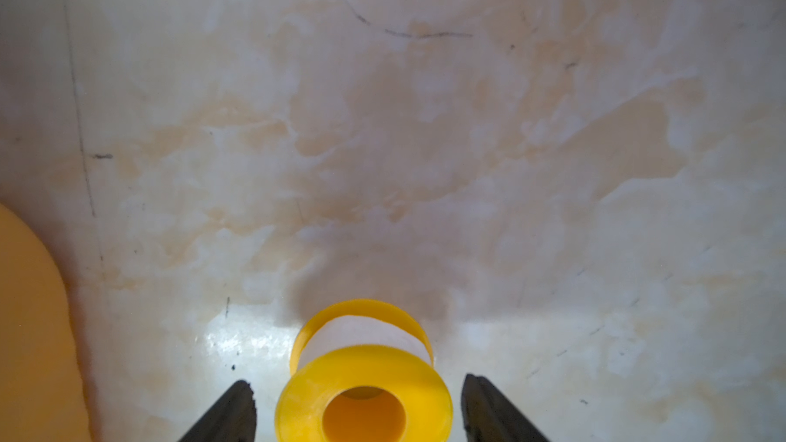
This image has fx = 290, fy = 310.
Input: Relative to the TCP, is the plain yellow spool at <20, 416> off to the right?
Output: no
